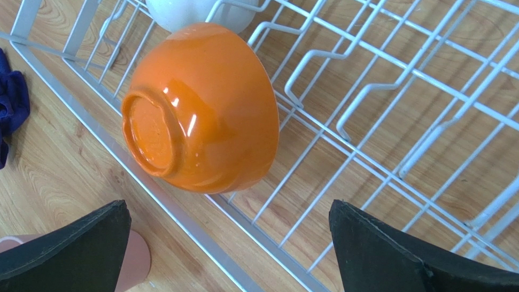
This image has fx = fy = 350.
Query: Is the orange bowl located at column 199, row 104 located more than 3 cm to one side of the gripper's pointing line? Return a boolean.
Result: False
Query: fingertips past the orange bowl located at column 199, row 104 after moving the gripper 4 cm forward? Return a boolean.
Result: False
